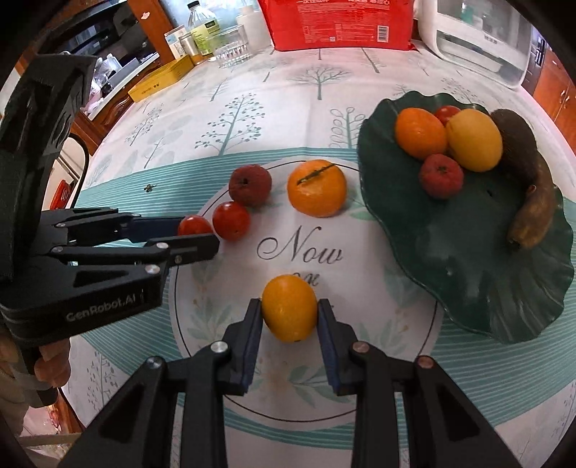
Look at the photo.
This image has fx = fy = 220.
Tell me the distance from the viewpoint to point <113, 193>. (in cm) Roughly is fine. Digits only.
24
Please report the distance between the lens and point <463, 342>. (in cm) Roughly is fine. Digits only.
10
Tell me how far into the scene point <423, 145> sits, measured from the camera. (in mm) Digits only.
128
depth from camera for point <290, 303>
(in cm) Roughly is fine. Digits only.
10
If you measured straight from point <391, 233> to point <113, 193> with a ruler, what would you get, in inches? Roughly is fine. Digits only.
13
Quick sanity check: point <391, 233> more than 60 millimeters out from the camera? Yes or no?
yes
